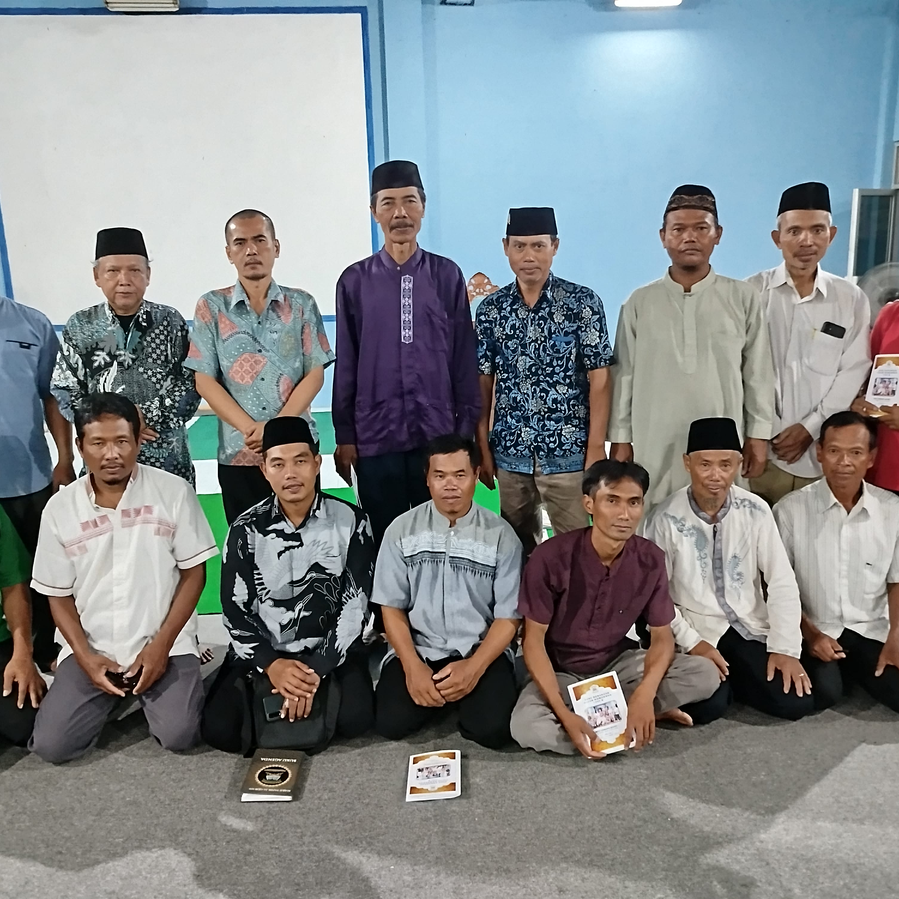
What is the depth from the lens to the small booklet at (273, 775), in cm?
240.7
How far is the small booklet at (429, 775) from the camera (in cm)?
238.5
